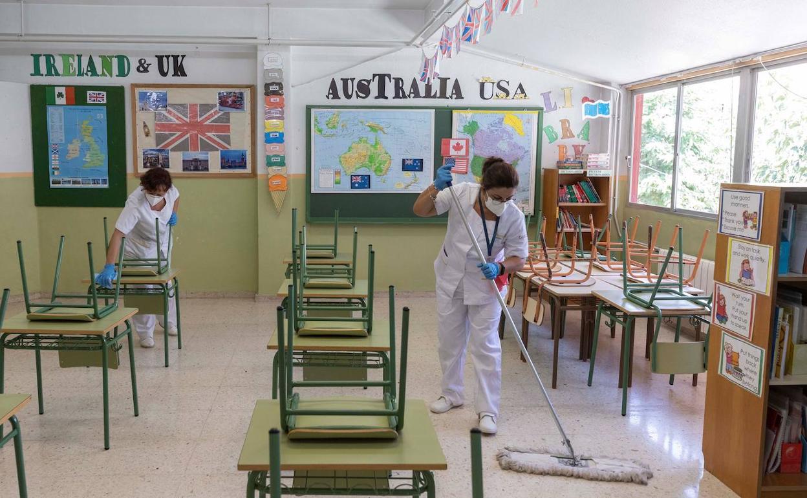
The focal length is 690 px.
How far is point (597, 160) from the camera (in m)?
6.602
